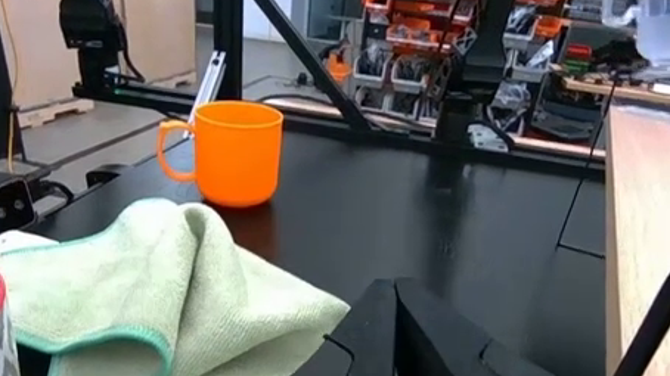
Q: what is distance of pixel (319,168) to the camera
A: Maybe 624 mm.
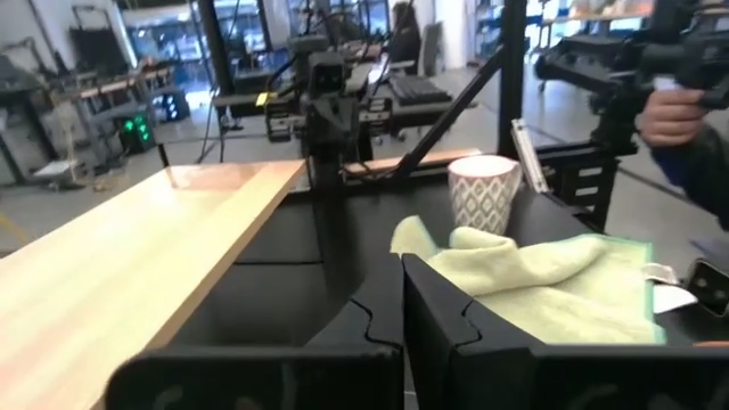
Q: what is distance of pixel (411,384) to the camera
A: Maybe 324 mm.
